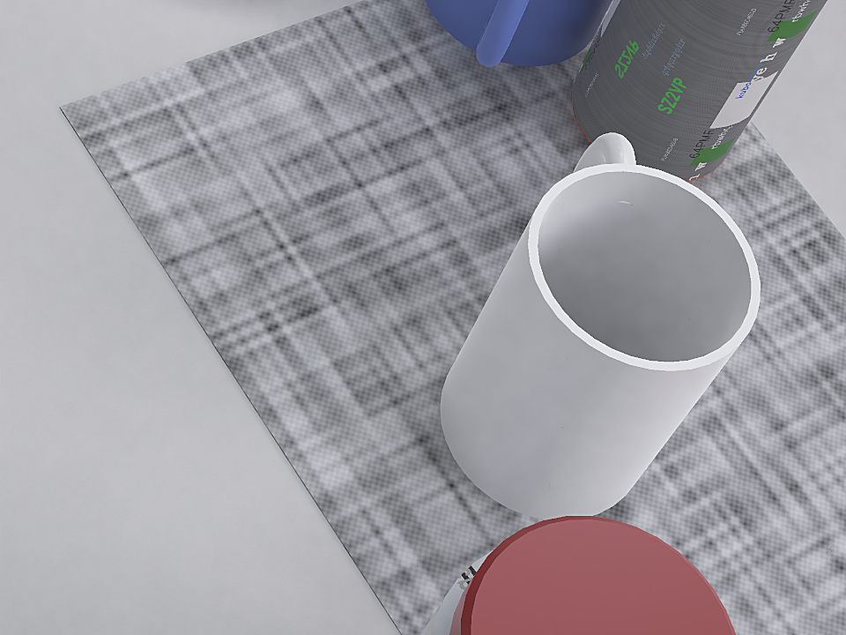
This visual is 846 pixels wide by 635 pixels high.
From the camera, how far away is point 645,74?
2.360ft

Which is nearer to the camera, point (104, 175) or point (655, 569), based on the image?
point (655, 569)

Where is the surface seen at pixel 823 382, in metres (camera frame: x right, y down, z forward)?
(0.146, 0.024, 0.735)

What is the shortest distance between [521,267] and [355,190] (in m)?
0.133

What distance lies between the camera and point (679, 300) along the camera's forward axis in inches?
26.10

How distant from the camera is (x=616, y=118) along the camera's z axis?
29.23 inches

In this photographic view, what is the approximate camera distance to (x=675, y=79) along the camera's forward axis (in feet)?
2.338

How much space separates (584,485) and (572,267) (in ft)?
0.243

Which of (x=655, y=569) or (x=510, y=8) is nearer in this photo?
(x=655, y=569)

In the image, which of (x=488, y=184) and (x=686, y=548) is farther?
(x=488, y=184)

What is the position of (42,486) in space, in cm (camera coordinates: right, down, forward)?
(-12.0, 5.3, 63.5)

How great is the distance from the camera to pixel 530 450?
64.3cm

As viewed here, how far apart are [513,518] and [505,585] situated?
18.4 centimetres

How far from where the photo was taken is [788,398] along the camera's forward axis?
727 millimetres

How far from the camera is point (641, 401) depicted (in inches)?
23.94

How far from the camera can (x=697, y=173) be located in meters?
0.760

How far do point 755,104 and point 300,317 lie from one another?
0.186m

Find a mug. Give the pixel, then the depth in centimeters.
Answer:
(633, 295), 67.9 centimeters
